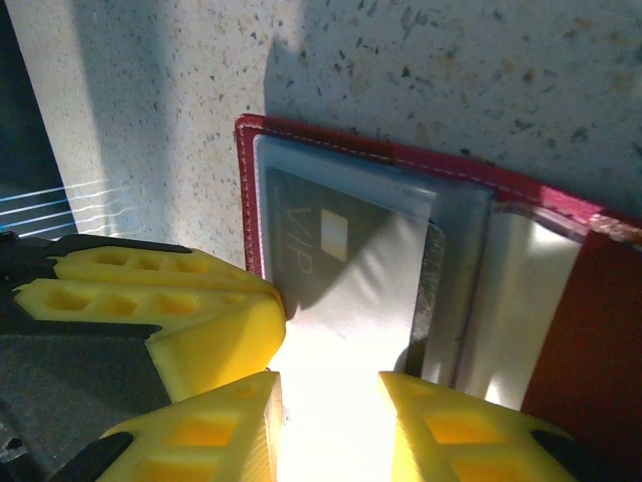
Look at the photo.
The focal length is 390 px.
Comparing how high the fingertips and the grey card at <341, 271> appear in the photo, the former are lower.
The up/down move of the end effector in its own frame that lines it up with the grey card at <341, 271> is 2.5 centimeters up.
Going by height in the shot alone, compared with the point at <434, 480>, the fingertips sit higher.
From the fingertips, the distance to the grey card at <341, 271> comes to 2.8 centimeters.
